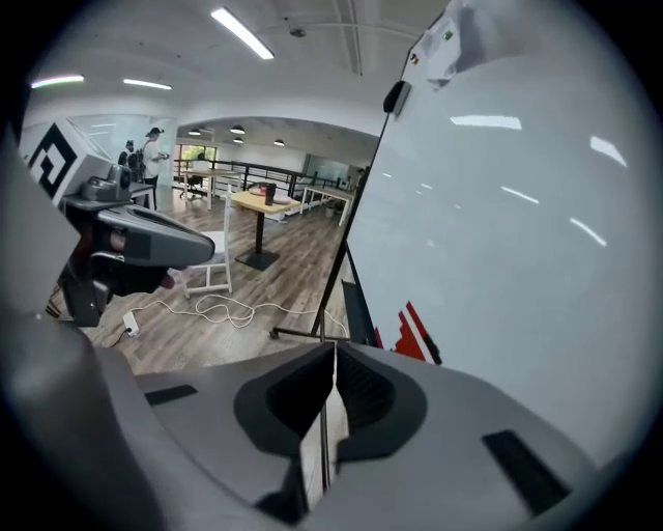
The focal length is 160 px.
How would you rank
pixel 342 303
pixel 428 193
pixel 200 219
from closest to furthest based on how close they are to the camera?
pixel 428 193, pixel 342 303, pixel 200 219

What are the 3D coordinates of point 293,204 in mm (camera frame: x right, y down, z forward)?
(-418, -600, 1463)

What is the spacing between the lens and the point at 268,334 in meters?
1.027

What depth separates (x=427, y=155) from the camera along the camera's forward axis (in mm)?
211

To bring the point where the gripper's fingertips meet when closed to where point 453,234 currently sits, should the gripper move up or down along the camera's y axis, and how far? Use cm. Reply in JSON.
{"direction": "up", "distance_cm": 8.8}

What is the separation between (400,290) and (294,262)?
176.5cm

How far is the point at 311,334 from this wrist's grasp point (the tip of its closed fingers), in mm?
1029

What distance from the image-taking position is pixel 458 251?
0.141 metres

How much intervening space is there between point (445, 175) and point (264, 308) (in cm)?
135.9

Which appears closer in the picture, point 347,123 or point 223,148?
point 347,123

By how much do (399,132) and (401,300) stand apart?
0.428m

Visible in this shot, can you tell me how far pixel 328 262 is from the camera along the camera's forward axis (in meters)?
2.131

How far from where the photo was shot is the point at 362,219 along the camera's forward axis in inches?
19.86

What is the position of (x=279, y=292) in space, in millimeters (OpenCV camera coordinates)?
(-531, 259, 1404)

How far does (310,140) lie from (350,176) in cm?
150.0

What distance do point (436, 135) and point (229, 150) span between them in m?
5.623

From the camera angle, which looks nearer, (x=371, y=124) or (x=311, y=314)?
(x=311, y=314)

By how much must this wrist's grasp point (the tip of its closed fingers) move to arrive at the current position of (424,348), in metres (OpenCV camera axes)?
(0.109, 0.044, 0.048)

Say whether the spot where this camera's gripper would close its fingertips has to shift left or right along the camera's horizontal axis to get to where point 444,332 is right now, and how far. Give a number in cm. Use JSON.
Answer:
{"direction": "right", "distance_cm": 11.9}

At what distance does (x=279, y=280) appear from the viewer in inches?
60.84

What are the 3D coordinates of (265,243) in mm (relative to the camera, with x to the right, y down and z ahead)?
(-988, -312, 2080)

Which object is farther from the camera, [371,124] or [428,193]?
[371,124]

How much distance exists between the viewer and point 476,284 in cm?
11.4

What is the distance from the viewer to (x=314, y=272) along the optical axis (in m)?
1.853

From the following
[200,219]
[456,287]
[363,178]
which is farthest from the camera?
[200,219]

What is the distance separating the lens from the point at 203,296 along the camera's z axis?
1.060m

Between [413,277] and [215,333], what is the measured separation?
1.229m
